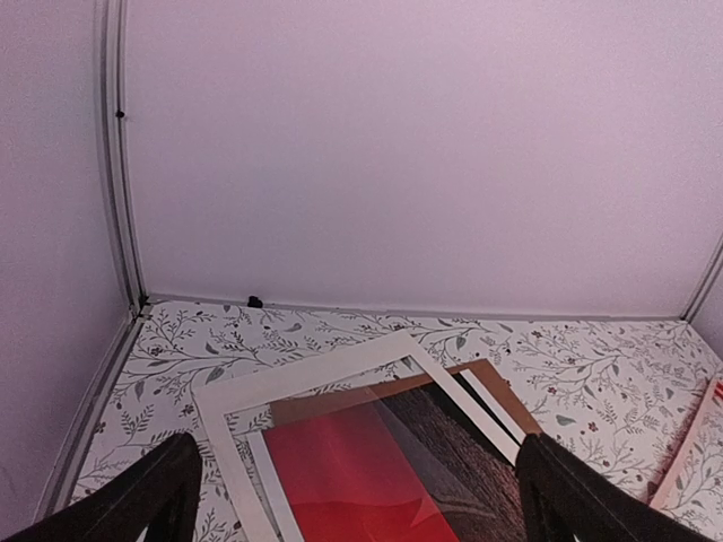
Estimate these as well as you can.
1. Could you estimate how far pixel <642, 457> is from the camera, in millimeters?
approx. 372 mm
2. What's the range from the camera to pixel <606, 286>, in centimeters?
approx. 62.7 cm
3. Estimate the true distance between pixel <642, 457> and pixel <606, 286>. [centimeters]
approx. 34.7 cm
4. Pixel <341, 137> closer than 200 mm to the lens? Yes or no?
no
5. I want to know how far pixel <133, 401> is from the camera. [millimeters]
approx. 373 mm
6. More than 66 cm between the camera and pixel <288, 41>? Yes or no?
no
